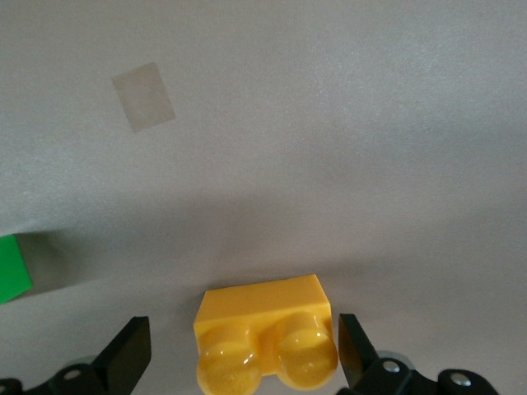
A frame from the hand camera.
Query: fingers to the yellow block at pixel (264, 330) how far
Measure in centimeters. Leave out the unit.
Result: 2.5
